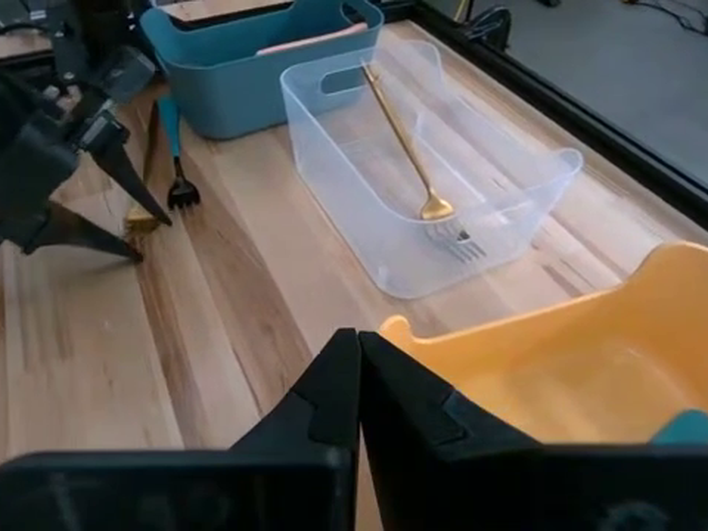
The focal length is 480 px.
Estimate depth: the point at (590, 384). [cm]
Answer:
29.3 centimeters
Estimate depth: the point at (12, 27). [cm]
Answer:
56.9 centimeters
Estimate depth: the point at (84, 285). [cm]
Answer:
32.3 centimeters
Estimate depth: the point at (702, 39). [cm]
Answer:
259.5 centimeters
Estimate depth: the point at (235, 261). [cm]
Answer:
34.5 centimeters
